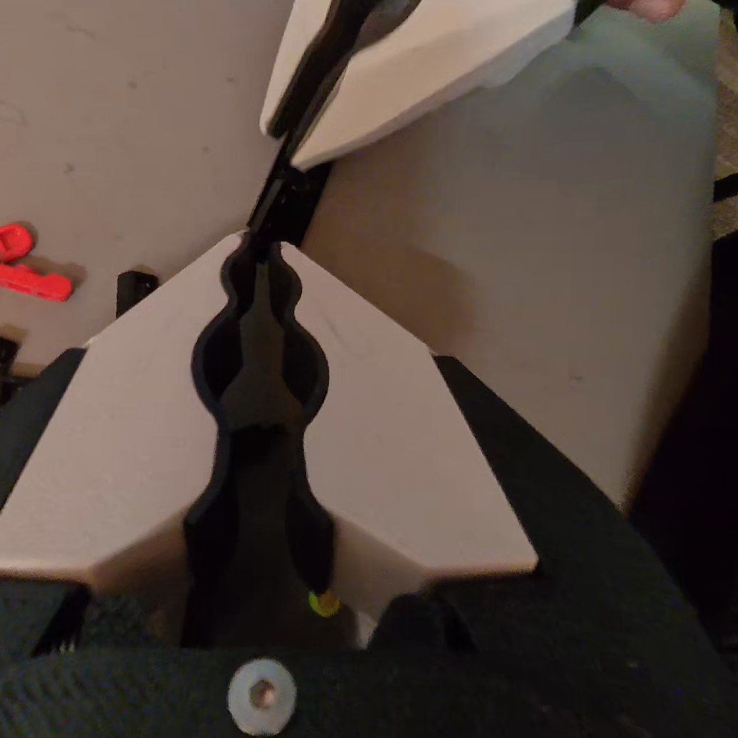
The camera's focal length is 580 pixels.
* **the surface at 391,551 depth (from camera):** 7.0 cm
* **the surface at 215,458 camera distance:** 7.7 cm
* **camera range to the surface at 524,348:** 19.8 cm
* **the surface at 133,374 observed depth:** 8.7 cm
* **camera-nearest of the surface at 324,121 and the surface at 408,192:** the surface at 324,121
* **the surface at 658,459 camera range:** 22.0 cm
